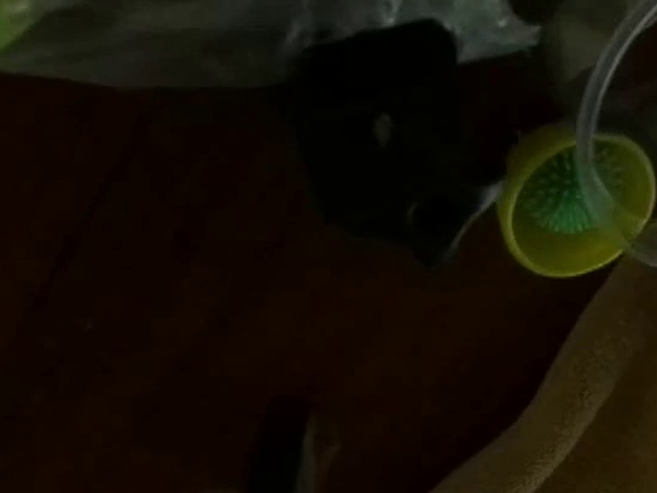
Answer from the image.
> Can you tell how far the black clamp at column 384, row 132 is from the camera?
24.2 centimeters.
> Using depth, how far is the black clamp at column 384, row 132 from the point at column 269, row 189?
10.2 centimeters.
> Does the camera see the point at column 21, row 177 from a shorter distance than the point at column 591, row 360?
Yep.
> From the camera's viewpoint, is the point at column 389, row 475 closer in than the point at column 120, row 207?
Nope.
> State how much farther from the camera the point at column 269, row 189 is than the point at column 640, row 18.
12.4 centimeters.
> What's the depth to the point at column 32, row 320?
34.8 centimeters.
